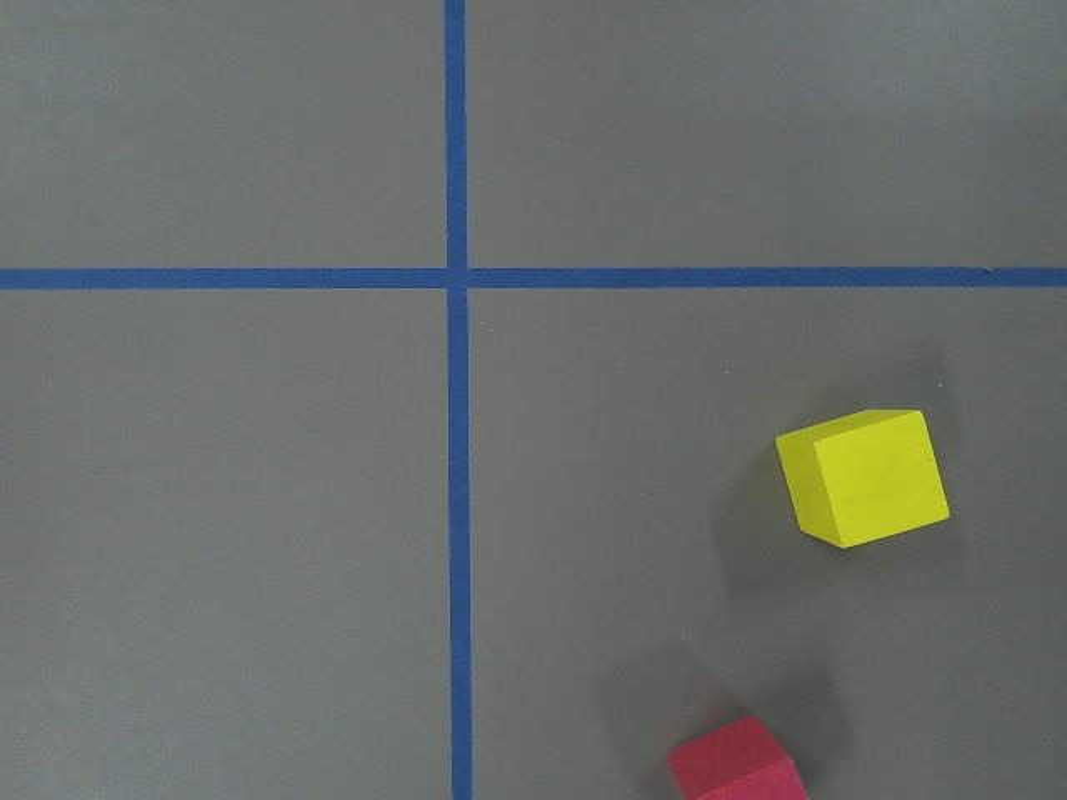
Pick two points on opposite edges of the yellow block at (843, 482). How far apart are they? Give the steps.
Physical size ≈ 6.5 cm
Endpoints: (792, 497), (934, 457)
Size in the image = √((934 − 792)² + (497 − 457)²) = 148 px
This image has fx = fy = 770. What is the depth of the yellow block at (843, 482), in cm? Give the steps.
Distance from the camera = focal length × physical size ÷ size in the image = 770 × 6.5 ÷ 148 = 33.8 cm
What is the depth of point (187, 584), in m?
0.37
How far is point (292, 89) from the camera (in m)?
0.37
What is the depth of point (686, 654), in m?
0.38
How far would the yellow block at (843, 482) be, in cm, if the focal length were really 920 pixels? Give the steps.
Distance from the camera = focal length × physical size ÷ size in the image = 920 × 6.5 ÷ 148 = 40.4 cm
